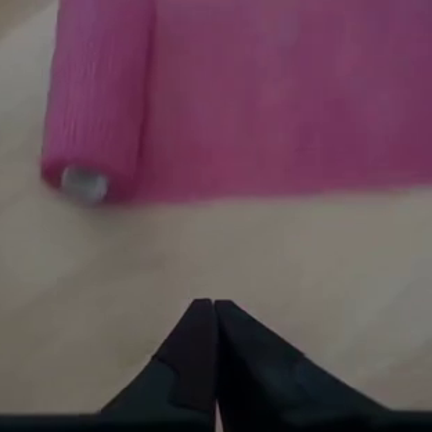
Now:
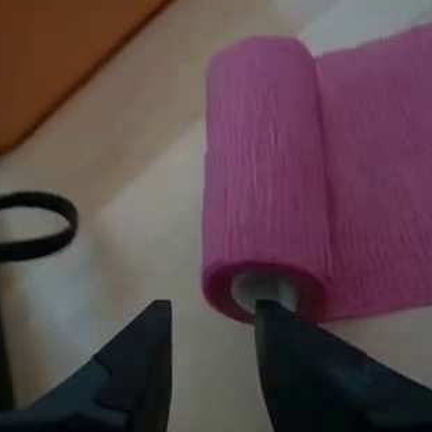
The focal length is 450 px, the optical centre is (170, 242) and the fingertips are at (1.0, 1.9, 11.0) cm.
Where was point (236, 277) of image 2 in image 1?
[67, 167]
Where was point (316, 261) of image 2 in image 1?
[123, 163]
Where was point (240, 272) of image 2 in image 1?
[71, 163]
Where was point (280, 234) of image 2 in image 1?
[102, 142]
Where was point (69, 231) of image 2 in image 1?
out of view
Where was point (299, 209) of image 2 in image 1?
[120, 124]
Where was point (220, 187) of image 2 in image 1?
[63, 96]
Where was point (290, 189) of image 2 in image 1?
[116, 108]
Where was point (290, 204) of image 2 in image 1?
[114, 119]
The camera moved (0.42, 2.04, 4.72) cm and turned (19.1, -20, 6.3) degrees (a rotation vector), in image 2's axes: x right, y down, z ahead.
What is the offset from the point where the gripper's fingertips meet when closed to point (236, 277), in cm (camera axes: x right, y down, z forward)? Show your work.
Same point in image 1: (67, 167)
Lens distortion: small
Corrected for the turn = (67, 167) rotated by (-19.1, 20, -6.3) degrees = (228, 323)
Parallax in y = 323 - 277 = 46 px
Pixels from centre = 323 - 242 = 81 px
Depth = (focal length * move down - pixels from centre * move ahead) / parallax = (450 * 2.04 - 81 * 4.72) / 46 = (918 - 382.32) / 46 = 535.68 / 46 = 11.6 cm
Right of the camera = (x - centre x) * depth / focal length = (236 - 170) * 11.6 / 450 = 1.7 cm
Down from the camera = (y - centre y) * depth / focal length = (277 - 242) * 11.6 / 450 = 0.9 cm
From the fingertips = (right, down, depth) - fingertips = (1.7, 0.9, 11.6) - (1.0, 1.9, 11.0) = (0.7, -1.0, 0.6) cm
Between the fingers? maybe
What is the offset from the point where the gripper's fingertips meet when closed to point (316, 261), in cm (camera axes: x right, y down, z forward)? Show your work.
Same point in image 1: (123, 163)
Lens distortion: small
Corrected for the turn = (123, 163) rotated by (-19.1, 20, -6.3) degrees = (284, 312)
Parallax in y = 312 - 261 = 51 px
Pixels from centre = 312 - 242 = 70 px
Depth = (focal length * move down - pixels from centre * move ahead) / parallax = (450 * 2.04 - 70 * 4.72) / 51 = (918 - 330.4) / 51 = 587.6 / 51 = 11.5 cm
Right of the camera = (x - centre x) * depth / focal length = (316 - 170) * 11.5 / 450 = 3.7 cm
Down from the camera = (y - centre y) * depth / focal length = (261 - 242) * 11.5 / 450 = 0.5 cm
From the fingertips = (right, down, depth) - fingertips = (3.7, 0.5, 11.5) - (1.0, 1.9, 11.0) = (2.7, -1.4, 0.5) cm
Between the fingers? maybe
